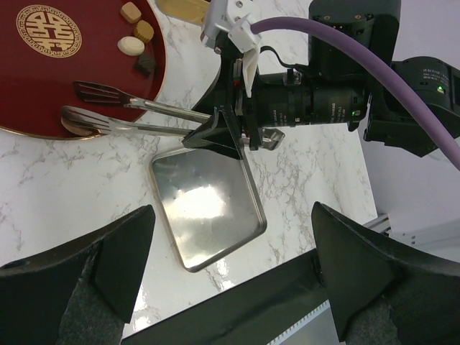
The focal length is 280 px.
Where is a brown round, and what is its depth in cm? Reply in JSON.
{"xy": [145, 30], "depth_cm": 42.5}
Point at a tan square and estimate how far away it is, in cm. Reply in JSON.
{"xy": [131, 11], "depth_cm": 42.5}
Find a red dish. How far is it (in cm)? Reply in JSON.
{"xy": [43, 86], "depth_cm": 34.1}
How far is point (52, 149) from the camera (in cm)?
34.0
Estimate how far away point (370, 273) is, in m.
0.082
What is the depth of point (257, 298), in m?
0.490
